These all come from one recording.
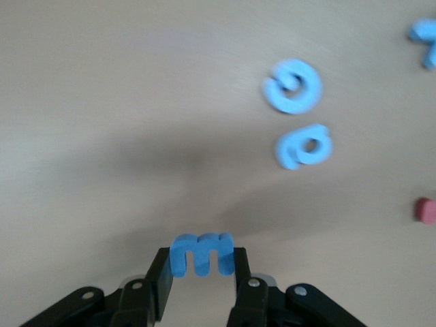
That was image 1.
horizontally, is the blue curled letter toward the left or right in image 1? Right.
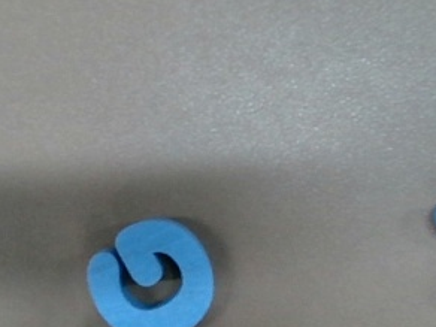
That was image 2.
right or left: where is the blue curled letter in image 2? Left.
